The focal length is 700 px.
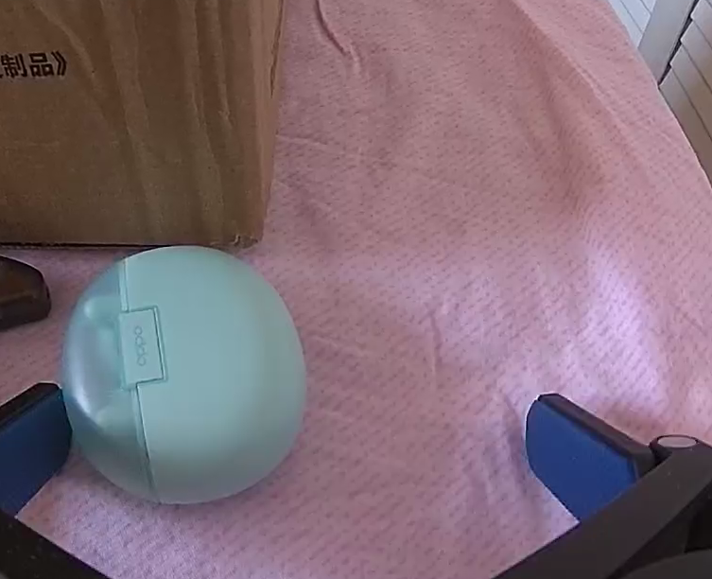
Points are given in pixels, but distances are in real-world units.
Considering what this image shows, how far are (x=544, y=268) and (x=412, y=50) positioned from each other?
0.097m

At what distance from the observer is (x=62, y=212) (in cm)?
15.4

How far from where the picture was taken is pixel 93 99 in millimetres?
128

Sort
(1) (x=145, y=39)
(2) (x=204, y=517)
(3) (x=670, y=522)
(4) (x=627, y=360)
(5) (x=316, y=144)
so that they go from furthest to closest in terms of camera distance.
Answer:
1. (5) (x=316, y=144)
2. (4) (x=627, y=360)
3. (2) (x=204, y=517)
4. (1) (x=145, y=39)
5. (3) (x=670, y=522)

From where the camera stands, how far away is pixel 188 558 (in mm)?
134

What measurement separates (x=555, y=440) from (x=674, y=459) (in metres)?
0.037

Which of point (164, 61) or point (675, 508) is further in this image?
point (164, 61)

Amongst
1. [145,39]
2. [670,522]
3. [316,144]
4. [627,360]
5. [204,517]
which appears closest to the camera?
[670,522]

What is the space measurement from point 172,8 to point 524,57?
0.156m

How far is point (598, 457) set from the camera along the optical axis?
0.354ft

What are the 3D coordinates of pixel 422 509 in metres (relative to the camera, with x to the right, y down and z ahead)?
(0.014, 0.046, 0.144)

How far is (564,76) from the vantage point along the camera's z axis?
0.226m

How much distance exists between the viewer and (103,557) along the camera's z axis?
0.432 ft

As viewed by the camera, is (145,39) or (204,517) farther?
(204,517)

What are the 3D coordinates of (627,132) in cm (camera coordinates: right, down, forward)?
(8.8, -4.9, 21.2)

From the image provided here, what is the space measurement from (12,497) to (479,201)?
0.465ft

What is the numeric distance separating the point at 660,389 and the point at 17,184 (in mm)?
159

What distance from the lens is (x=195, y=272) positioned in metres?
0.148

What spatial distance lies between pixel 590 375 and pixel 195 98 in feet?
0.362

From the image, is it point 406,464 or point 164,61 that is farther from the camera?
point 406,464

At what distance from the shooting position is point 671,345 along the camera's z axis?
6.59 inches

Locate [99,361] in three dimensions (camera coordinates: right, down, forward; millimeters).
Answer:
(-51, 15, 134)

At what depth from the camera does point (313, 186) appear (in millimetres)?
193
